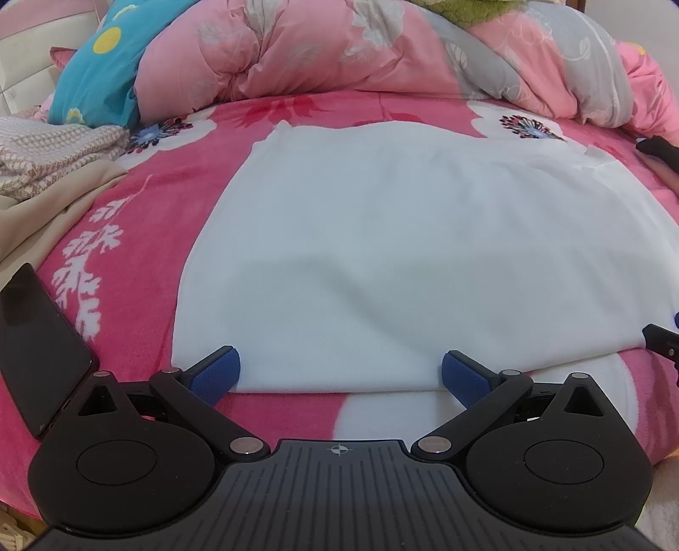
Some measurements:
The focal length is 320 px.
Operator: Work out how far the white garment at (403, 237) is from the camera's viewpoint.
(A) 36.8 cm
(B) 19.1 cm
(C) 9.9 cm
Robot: B
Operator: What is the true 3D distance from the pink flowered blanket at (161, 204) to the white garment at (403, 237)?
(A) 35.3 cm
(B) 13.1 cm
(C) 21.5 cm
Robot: C
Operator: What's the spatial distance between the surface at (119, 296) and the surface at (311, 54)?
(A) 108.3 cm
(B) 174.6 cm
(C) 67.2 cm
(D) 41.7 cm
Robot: D
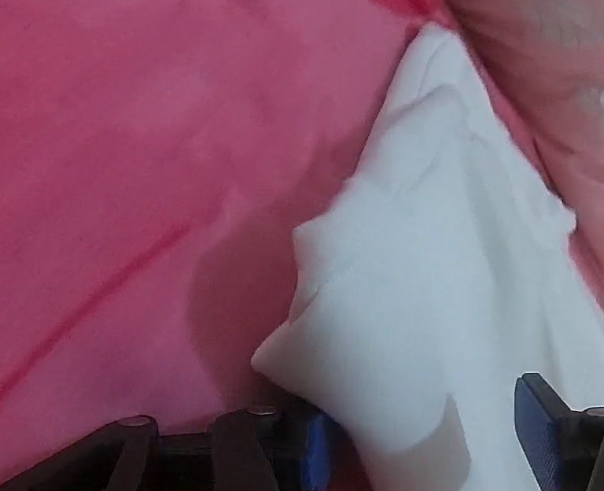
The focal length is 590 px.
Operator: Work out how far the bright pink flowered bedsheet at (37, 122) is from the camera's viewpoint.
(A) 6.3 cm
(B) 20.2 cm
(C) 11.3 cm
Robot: C
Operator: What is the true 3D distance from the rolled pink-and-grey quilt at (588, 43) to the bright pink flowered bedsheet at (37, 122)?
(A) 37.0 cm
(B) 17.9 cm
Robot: A
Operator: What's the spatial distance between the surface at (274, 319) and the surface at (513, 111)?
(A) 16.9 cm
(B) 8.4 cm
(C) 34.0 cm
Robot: C
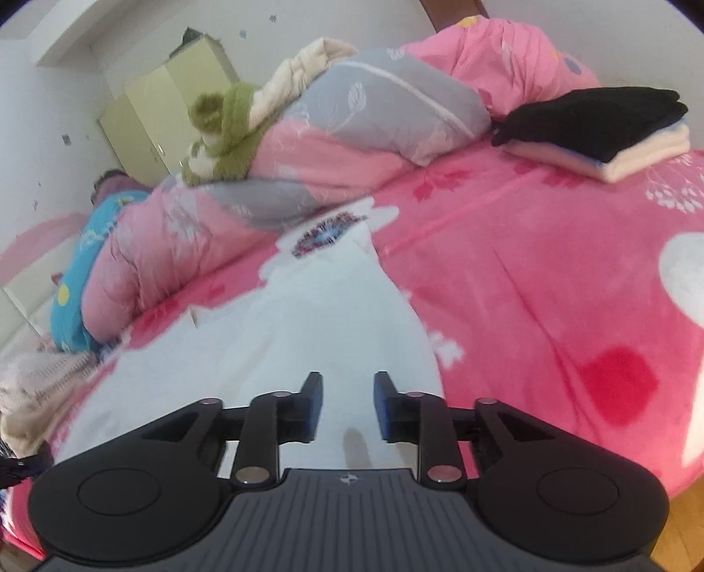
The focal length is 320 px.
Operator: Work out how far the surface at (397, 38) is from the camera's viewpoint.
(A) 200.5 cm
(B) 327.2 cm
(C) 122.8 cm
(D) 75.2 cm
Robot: A
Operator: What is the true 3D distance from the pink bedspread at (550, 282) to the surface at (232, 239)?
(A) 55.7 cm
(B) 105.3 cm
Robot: A
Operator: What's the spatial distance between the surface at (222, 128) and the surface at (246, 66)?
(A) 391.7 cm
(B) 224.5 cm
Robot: B
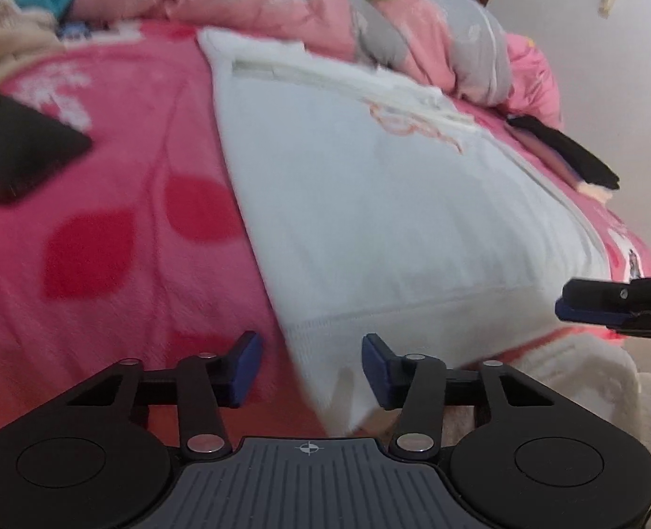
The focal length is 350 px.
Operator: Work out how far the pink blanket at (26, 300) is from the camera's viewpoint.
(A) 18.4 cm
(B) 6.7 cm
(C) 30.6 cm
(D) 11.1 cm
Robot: D
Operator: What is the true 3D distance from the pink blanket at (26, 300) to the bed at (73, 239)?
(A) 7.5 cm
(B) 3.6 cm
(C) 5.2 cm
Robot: B
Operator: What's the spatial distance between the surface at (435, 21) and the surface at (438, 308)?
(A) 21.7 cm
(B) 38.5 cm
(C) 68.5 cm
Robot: C
